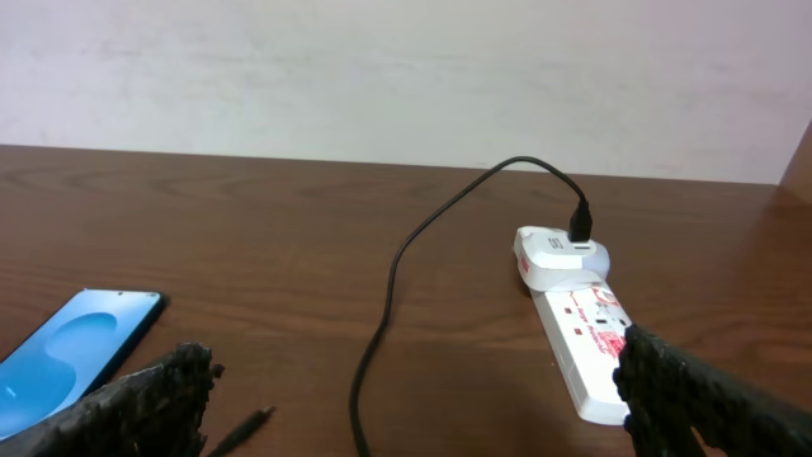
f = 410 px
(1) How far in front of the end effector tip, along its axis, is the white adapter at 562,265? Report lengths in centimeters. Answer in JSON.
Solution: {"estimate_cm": 22.5}
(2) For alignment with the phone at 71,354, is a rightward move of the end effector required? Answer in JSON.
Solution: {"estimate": false}
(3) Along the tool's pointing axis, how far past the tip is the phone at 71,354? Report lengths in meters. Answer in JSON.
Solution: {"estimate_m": 0.144}
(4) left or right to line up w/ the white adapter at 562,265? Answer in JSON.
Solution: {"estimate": "right"}
